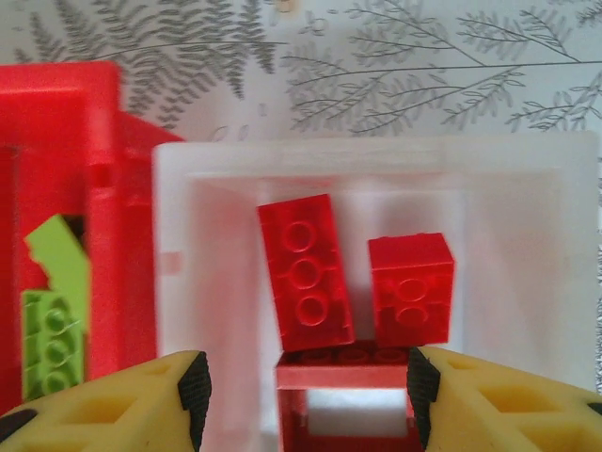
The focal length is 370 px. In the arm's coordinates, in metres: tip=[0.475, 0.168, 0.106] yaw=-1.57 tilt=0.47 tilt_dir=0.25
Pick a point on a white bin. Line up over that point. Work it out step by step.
White bin: at (180, 282)
Where the gripper would land: (325, 312)
Offset right in the image ≈ -0.039 m
Offset up in the image ≈ 0.020 m
Image right, in the arm's axes = (cos(yaw), sin(yaw)) = (cos(-1.57), sin(-1.57)) = (0.001, -1.000)
Image up, in the arm's axes = (-sin(yaw), cos(yaw)) = (1.000, 0.001)
Move = offset right * image right + offset up * image up = -0.039 * (0.001, -1.000) + 0.020 * (1.000, 0.001) = (0.020, 0.039) m
Goal = tip + move = (0.475, 0.168) + (0.020, 0.039) = (0.495, 0.207) m
Distance to move = sqrt(0.020^2 + 0.039^2) = 0.044 m
Lined up to begin with (within 0.02 m)? 0.044 >= 0.02, so no
